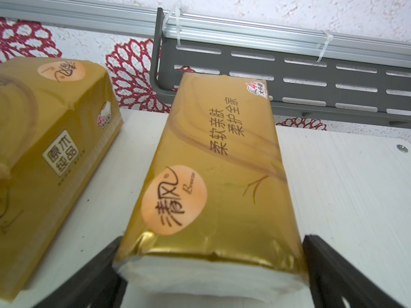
I need to move sideways to line up with the shelved gold pack at (217, 173), and the move is 0.1 in left.
In the gripper's frame, the shelved gold pack at (217, 173) sits relative to its pointing line, up or down, at 1.4 in up.
The shelved gold pack at (217, 173) lies at roughly 3.5 in from the camera.
